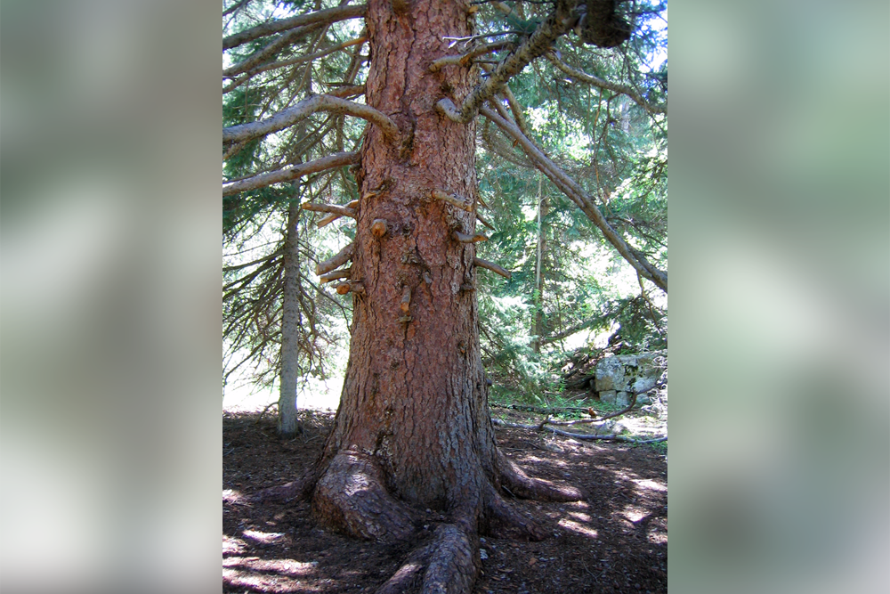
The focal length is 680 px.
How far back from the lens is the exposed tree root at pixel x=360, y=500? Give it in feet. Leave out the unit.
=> 13.4
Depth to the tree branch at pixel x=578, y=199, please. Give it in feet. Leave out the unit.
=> 14.5
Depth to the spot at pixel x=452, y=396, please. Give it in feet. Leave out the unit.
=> 14.6
